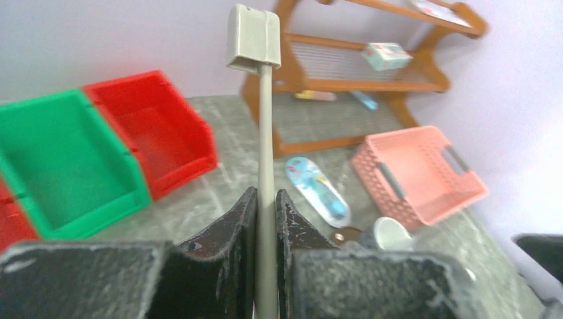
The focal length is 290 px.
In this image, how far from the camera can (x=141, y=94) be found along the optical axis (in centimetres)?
45.6

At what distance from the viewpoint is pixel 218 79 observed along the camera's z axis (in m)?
0.57

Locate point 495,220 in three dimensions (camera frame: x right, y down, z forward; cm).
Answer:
(57.3, 15.9, 75.6)

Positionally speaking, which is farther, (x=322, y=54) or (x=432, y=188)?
(x=432, y=188)

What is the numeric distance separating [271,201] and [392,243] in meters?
0.39

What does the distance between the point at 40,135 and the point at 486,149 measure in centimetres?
93.4

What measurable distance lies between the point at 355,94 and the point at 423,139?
8.68 inches

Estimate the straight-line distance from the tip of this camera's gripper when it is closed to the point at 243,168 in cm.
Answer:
37.9

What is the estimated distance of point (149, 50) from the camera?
1.484 ft

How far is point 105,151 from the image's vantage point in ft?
1.28

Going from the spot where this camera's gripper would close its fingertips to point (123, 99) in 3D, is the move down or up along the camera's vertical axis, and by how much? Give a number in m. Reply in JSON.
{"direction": "up", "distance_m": 0.113}

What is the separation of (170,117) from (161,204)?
14.9cm

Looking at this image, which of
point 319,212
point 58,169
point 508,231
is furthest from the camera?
point 508,231

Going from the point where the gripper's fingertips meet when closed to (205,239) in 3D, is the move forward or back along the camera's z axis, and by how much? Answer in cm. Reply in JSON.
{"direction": "back", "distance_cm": 6.7}

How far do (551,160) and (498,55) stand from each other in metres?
0.27

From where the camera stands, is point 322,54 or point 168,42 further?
point 322,54

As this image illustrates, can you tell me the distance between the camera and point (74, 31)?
38.1cm

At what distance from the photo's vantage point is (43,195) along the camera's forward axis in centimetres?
36.5

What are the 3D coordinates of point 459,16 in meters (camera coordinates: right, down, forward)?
(0.421, -0.339, 0.666)

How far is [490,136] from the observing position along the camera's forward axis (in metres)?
0.73

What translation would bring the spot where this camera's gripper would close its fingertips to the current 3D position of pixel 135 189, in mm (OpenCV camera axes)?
(-186, 20, 227)

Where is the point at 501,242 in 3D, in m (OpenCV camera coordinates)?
(0.587, 0.215, 0.752)

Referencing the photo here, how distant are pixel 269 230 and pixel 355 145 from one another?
2.055 feet

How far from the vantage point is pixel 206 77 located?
21.70 inches

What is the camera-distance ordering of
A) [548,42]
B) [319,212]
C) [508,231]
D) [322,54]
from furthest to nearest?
[508,231] → [548,42] → [322,54] → [319,212]

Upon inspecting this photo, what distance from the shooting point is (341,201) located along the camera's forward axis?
565mm

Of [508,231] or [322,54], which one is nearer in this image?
[322,54]
